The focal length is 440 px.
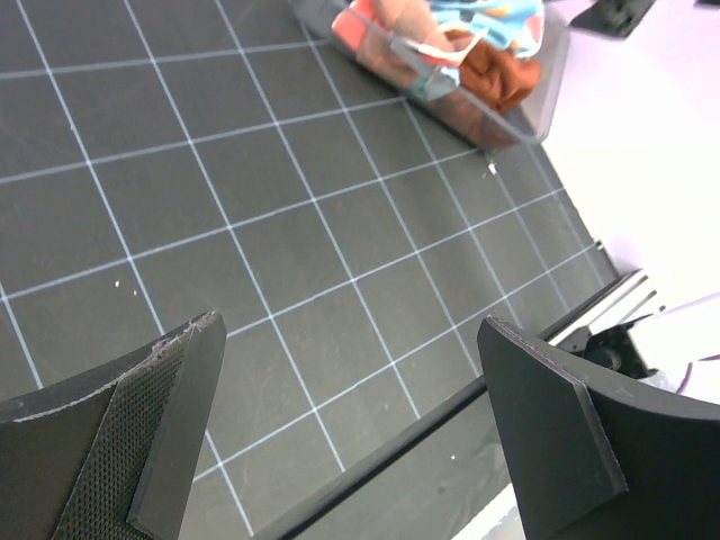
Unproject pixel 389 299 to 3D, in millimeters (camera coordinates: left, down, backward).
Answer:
(-35, 33, -540)

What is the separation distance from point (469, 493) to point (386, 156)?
43.4 centimetres

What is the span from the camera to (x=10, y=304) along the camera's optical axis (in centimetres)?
37.9

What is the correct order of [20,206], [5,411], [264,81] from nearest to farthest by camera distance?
[5,411] < [20,206] < [264,81]

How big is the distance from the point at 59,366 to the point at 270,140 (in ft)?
1.07

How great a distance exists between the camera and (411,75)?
595 mm

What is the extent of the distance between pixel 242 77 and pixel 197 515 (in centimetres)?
48.5

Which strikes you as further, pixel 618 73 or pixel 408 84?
pixel 618 73

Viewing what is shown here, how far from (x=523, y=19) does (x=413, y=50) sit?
0.19 metres

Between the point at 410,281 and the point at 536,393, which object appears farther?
the point at 410,281

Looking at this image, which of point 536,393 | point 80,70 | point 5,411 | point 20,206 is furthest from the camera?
point 80,70

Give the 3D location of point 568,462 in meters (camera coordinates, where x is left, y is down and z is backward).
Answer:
(-0.042, 0.039, -0.089)

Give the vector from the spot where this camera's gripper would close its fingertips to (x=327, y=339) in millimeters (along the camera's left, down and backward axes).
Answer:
(33, 56, -343)

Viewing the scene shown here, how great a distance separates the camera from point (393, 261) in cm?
55.9

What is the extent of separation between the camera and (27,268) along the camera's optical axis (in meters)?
0.39

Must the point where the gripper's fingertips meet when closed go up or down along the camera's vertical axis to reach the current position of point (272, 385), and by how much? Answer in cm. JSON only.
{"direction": "down", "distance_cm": 9.7}

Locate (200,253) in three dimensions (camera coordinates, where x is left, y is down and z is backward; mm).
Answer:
(167, -20, -461)

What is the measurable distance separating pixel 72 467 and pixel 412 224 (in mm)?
540

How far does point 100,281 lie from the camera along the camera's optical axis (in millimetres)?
413

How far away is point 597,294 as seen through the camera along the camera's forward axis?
71.0 centimetres

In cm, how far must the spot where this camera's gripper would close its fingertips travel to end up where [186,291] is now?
34.1

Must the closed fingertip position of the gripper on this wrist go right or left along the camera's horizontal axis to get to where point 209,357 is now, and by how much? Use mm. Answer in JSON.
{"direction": "left", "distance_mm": 43}

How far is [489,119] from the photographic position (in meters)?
0.60

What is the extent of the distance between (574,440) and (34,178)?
0.50 metres

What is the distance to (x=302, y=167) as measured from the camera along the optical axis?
54.3 centimetres

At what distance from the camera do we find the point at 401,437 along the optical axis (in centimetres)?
49.5

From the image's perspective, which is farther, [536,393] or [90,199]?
[90,199]
